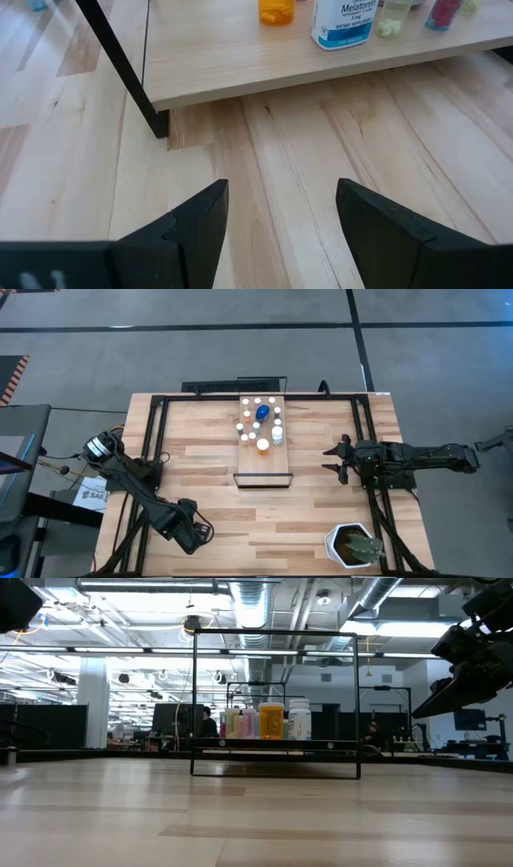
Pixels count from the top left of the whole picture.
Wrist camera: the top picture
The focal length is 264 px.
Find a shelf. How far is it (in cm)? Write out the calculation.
Pixel: (321, 55)
Edge pixels: (147, 54), (461, 54)
Size in the image = 461 − 147 = 314 px
True size ≈ 30.7 cm
Distance = focal length × true size ÷ size in the image = 264 × 30.7 ÷ 314 = 25.8 cm
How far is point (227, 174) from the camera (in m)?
0.23
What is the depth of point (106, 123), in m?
0.26
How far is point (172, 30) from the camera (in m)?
0.28
